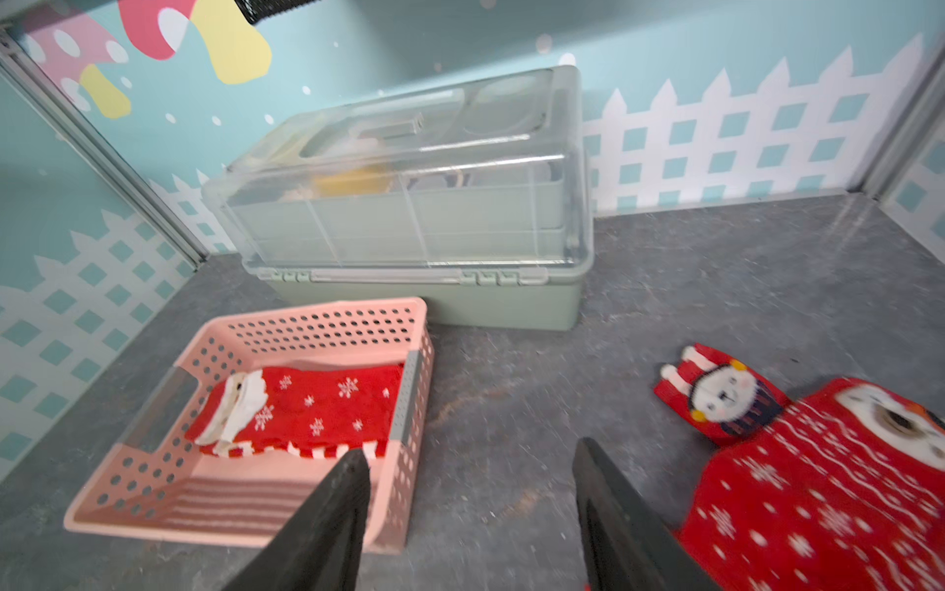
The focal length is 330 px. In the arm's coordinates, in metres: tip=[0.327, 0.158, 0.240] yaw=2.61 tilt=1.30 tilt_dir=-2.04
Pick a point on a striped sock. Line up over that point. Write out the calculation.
Striped sock: pixel (306, 449)
Where the gripper would land: below the image
Error right in the image: about -0.222 m
Error up in the image: about 0.113 m
Image right, in the arm's axes = (cos(yaw), sin(yaw)) = (cos(2.61), sin(2.61)) = (-0.862, 0.507)
Image up, in the arm's axes = (-sin(yaw), cos(yaw)) = (-0.507, -0.862)
Move = error right * image right + error up * image up = -0.222 * (-0.862, 0.507) + 0.113 * (-0.507, -0.862) = (0.134, -0.210) m
Goal = tip + move = (0.327, 0.158) + (0.134, -0.210) = (0.461, -0.052) m
Length of the move = sqrt(0.134^2 + (-0.210)^2) = 0.249 m
Lined up before the move (within 0.02 m)? 0.249 >= 0.02, so no
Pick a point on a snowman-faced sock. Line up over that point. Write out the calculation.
Snowman-faced sock: pixel (726, 399)
Where the gripper would land: below the image
Error right in the image: about 0.190 m
Error up in the image: about 0.121 m
Image right, in the arm's axes = (cos(yaw), sin(yaw)) = (cos(2.61), sin(2.61)) = (-0.862, 0.507)
Image up, in the arm's axes = (-sin(yaw), cos(yaw)) = (-0.507, -0.862)
Move = error right * image right + error up * image up = 0.190 * (-0.862, 0.507) + 0.121 * (-0.507, -0.862) = (-0.225, -0.008) m
Goal = tip + move = (0.327, 0.158) + (-0.225, -0.008) = (0.102, 0.150) m
Length of the move = sqrt((-0.225)^2 + (-0.008)^2) = 0.225 m
Lined up before the move (within 0.02 m)? 0.225 >= 0.02, so no
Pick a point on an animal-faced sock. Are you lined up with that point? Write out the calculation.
Animal-faced sock: pixel (828, 476)
Where the gripper would land: below the image
Error right in the image: about 0.218 m
Error up in the image: about 0.055 m
Image right, in the arm's axes = (cos(yaw), sin(yaw)) = (cos(2.61), sin(2.61)) = (-0.862, 0.507)
Image up, in the arm's axes = (-sin(yaw), cos(yaw)) = (-0.507, -0.862)
Move = error right * image right + error up * image up = 0.218 * (-0.862, 0.507) + 0.055 * (-0.507, -0.862) = (-0.216, 0.063) m
Goal = tip + move = (0.327, 0.158) + (-0.216, 0.063) = (0.111, 0.221) m
Length of the move = sqrt((-0.216)^2 + 0.063^2) = 0.225 m
Lined up (within 0.02 m)? 0.225 >= 0.02, so no
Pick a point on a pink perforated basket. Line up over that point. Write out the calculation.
Pink perforated basket: pixel (328, 328)
Where the gripper would land: below the image
Error right in the image: about -0.217 m
Error up in the image: about 0.235 m
Image right, in the arm's axes = (cos(yaw), sin(yaw)) = (cos(2.61), sin(2.61)) = (-0.862, 0.507)
Image up, in the arm's axes = (-sin(yaw), cos(yaw)) = (-0.507, -0.862)
Move = error right * image right + error up * image up = -0.217 * (-0.862, 0.507) + 0.235 * (-0.507, -0.862) = (0.068, -0.313) m
Goal = tip + move = (0.327, 0.158) + (0.068, -0.313) = (0.395, -0.155) m
Length of the move = sqrt(0.068^2 + (-0.313)^2) = 0.320 m
Lined up before the move (within 0.02 m)? 0.320 >= 0.02, so no
